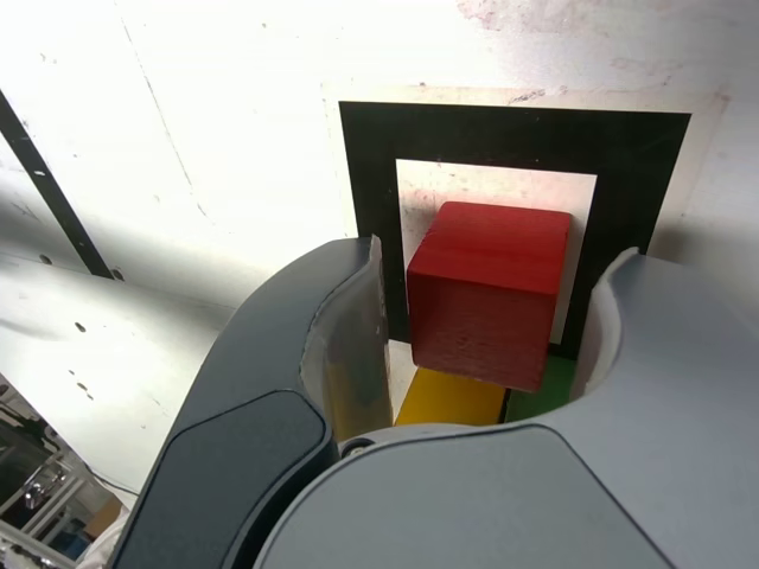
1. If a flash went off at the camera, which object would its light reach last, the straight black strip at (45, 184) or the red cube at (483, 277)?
the straight black strip
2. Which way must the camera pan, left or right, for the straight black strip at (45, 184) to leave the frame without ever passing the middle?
right
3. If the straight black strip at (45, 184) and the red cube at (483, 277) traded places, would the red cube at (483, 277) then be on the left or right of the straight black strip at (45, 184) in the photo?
left
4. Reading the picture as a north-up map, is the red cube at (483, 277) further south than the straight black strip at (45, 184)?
yes
